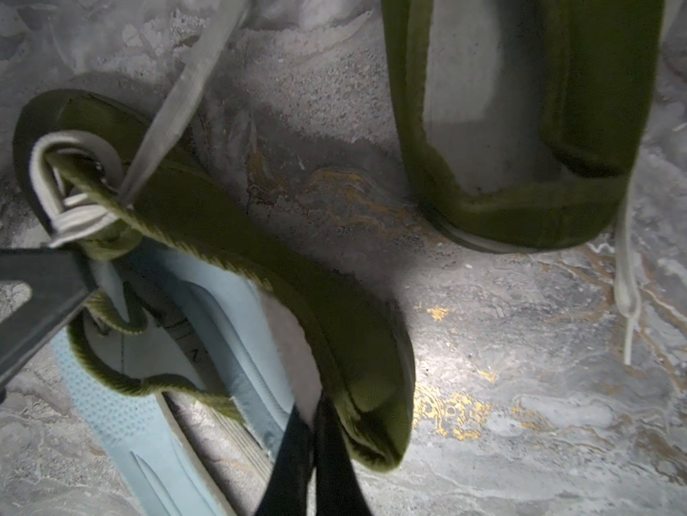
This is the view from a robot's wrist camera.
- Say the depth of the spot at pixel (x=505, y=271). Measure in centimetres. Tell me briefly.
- The depth is 15.4 centimeters.
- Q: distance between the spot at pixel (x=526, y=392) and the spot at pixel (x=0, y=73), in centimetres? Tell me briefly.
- ~40.4 centimeters
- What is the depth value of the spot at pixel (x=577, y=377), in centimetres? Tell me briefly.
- Around 15.6 centimeters.
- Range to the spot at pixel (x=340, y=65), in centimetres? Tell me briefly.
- I'd say 15.2 centimeters.
